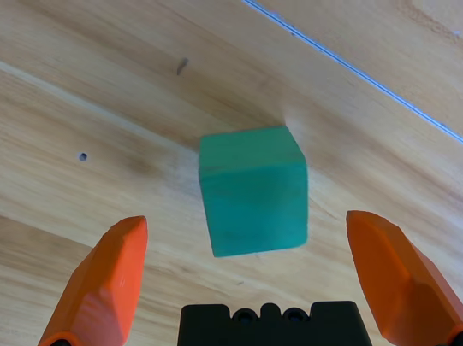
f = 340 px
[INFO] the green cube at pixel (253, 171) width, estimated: 0.039 meters
